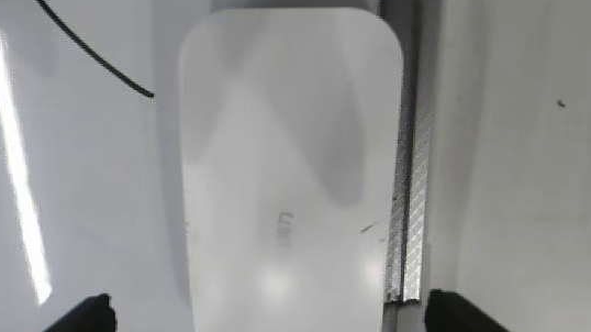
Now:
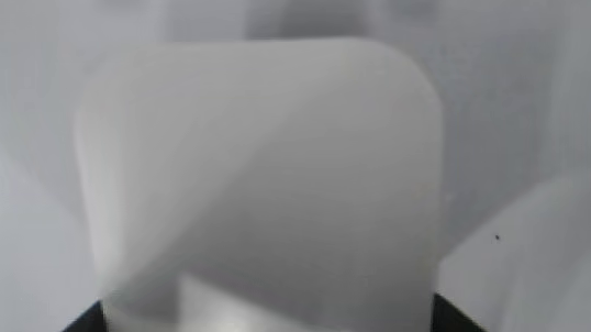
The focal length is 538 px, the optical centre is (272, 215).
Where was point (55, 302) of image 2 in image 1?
out of view
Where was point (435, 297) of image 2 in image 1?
on the gripper
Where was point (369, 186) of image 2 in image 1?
out of view
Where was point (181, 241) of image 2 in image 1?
out of view
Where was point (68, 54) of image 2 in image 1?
out of view
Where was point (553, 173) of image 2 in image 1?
out of view
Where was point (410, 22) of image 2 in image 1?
out of view
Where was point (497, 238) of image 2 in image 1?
out of view
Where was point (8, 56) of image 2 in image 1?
out of view
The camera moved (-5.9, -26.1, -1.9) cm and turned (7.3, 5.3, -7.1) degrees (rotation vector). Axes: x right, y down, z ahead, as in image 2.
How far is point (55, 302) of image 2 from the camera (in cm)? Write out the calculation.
Match in image 1: out of view, so can't triangulate
Depth by eye ≈ 15.2 cm
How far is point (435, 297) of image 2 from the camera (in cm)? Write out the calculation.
Match in image 1: it moves with the camera, so can't triangulate
Depth by eye ≈ 11.2 cm
